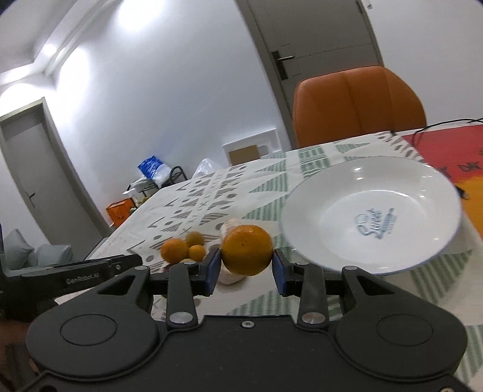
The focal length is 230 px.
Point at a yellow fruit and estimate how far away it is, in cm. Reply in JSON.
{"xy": [247, 248], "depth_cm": 12.9}
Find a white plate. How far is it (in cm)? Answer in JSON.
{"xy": [381, 215], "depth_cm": 23.1}
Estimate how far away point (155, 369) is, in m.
0.036
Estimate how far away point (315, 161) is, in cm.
41.5
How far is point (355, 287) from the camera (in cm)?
7.1
